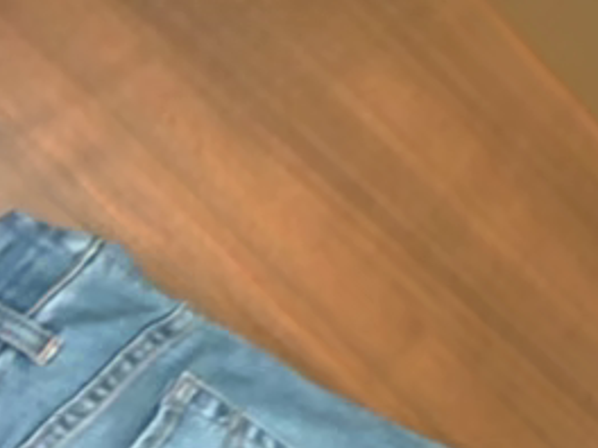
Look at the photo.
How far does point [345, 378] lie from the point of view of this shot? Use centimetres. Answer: 42.6
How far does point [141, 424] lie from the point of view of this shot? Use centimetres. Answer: 37.8
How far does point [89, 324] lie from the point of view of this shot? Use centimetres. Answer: 38.7
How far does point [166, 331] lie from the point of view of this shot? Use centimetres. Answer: 40.0
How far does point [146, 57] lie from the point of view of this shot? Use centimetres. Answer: 45.8
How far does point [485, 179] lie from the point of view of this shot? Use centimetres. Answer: 52.8
